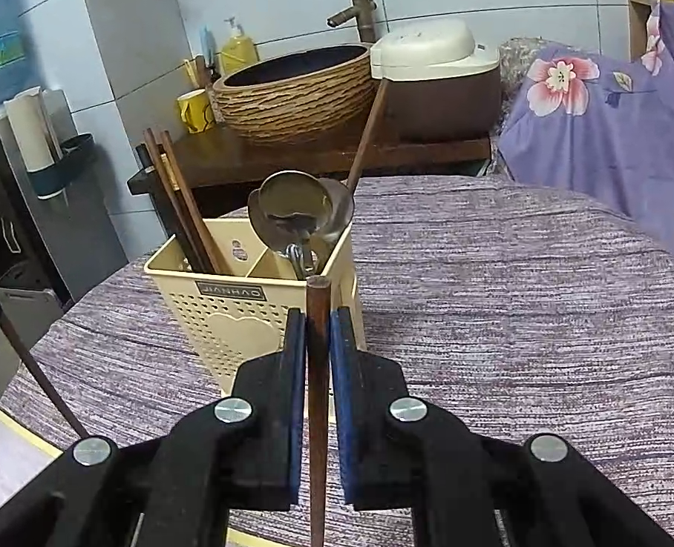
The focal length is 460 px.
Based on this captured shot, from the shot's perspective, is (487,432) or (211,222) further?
(211,222)

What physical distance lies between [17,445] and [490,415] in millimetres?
461

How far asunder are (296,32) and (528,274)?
100.2 centimetres

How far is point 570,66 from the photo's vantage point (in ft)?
2.194

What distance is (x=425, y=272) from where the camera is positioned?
0.493 metres

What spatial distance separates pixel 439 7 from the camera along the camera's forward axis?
102.4 cm

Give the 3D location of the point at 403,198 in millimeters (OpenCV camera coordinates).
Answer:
(94, -105, 635)

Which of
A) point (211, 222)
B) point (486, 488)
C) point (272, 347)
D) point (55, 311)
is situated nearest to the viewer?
point (486, 488)

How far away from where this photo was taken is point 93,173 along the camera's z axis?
1.053 metres

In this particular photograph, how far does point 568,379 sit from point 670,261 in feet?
0.640

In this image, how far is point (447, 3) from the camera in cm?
101.4

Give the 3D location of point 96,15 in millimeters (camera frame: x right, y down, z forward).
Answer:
(-555, -575, 814)

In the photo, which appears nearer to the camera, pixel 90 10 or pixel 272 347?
pixel 272 347

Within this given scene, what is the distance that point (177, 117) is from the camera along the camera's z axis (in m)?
1.165

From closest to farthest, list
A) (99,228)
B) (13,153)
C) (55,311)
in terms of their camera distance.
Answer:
(13,153), (55,311), (99,228)

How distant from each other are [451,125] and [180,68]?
841mm

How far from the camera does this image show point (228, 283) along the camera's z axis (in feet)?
0.943

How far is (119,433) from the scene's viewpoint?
38.4 cm

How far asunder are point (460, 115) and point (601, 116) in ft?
0.842

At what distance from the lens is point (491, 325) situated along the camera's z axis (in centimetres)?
40.9

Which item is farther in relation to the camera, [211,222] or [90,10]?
[90,10]

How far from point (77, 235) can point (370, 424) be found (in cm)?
113.7

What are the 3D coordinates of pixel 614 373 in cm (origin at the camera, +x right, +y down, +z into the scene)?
(22.9, 9.1, 32.4)
